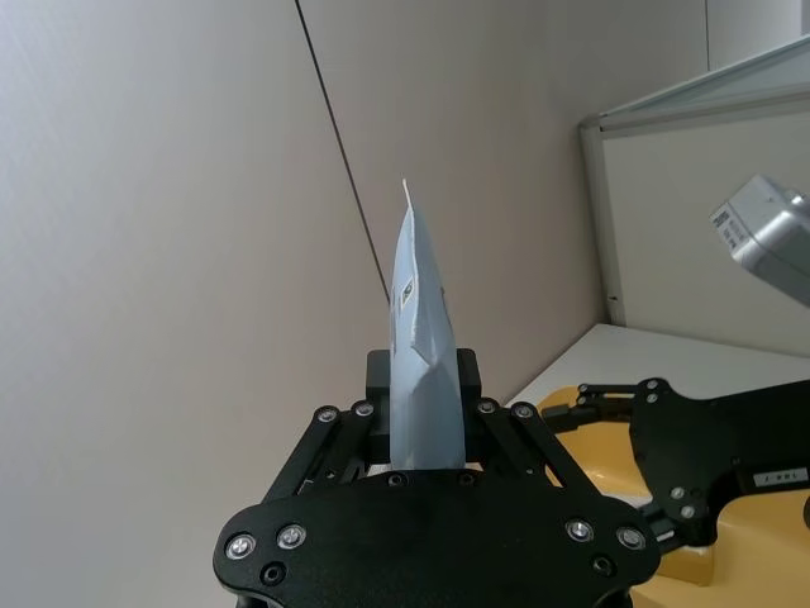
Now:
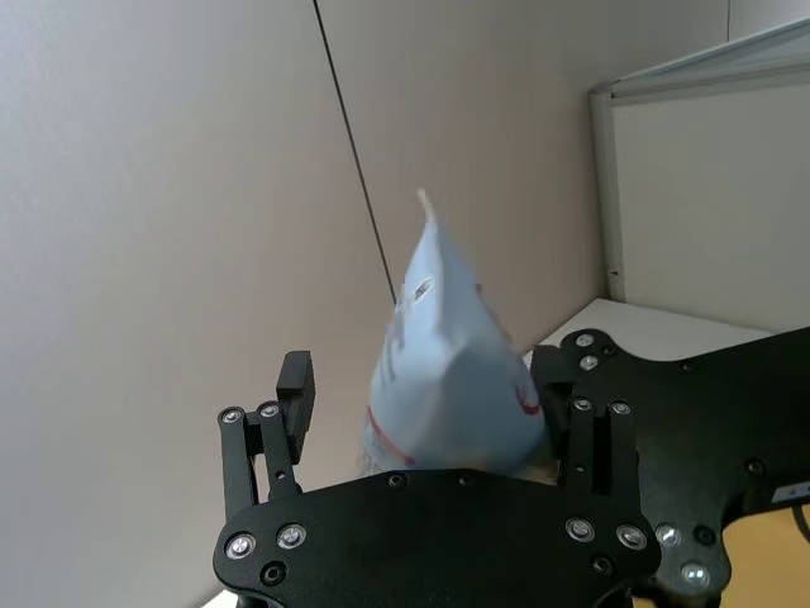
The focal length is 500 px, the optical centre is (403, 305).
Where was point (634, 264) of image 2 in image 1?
[633, 289]
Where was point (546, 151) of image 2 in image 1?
[540, 185]
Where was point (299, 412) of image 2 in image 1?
moved
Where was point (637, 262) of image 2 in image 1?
[635, 287]
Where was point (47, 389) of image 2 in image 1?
[68, 445]
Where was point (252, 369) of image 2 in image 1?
[265, 413]
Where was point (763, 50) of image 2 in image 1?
[742, 79]
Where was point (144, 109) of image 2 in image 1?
[158, 171]
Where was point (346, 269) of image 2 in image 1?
[353, 310]
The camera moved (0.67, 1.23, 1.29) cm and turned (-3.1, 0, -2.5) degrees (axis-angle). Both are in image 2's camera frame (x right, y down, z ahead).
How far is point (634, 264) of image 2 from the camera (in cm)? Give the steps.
In image 1: (633, 289)
Lens distortion: small
Corrected for the turn = (633, 289) rotated by (3.1, 0, 2.5) degrees = (635, 272)
Shift in y = 272 - 264 = 8 px, too small to triangulate
Depth ~ 81.5 cm
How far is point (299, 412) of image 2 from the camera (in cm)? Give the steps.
In image 1: it moved, so can't triangulate
Depth ~ 15.5 cm
